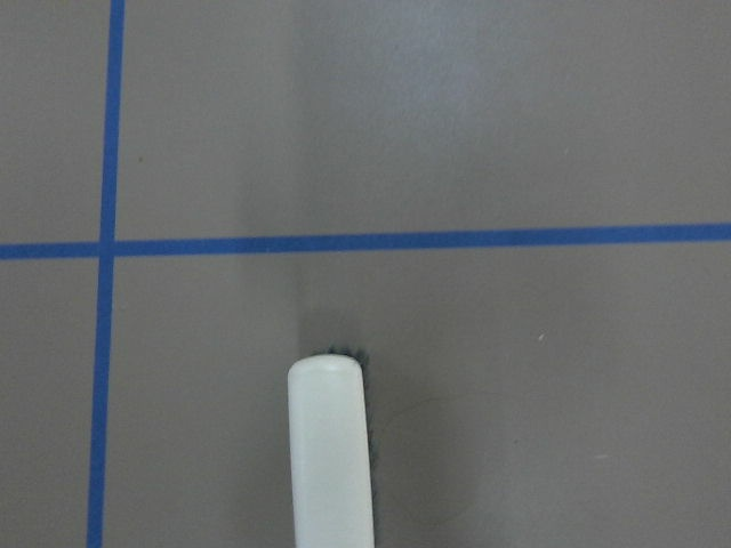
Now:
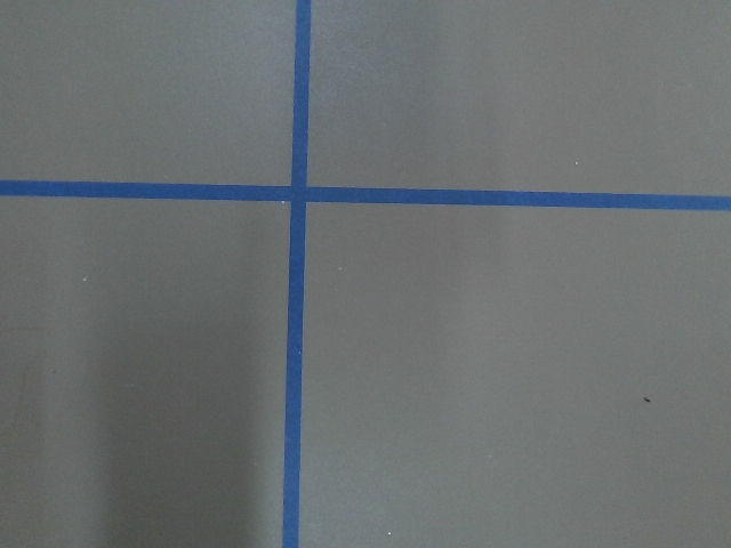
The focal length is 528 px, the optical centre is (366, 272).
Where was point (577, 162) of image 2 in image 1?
out of view
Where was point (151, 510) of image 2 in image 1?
out of view
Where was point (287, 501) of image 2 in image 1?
out of view
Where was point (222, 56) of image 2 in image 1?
[655, 96]
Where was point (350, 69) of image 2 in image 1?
out of view
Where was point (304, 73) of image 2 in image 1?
out of view
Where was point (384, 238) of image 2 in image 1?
out of view
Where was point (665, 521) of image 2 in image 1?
out of view
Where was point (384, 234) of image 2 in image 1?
out of view
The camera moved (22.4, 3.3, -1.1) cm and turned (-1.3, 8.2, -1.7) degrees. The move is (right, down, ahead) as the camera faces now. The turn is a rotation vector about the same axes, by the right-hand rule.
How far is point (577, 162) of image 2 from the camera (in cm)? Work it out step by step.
Same point in image 1: out of view, so can't triangulate
Estimated depth: about 35.7 cm
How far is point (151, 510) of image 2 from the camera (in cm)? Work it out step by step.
Same point in image 1: out of view, so can't triangulate
Estimated depth: about 32.9 cm
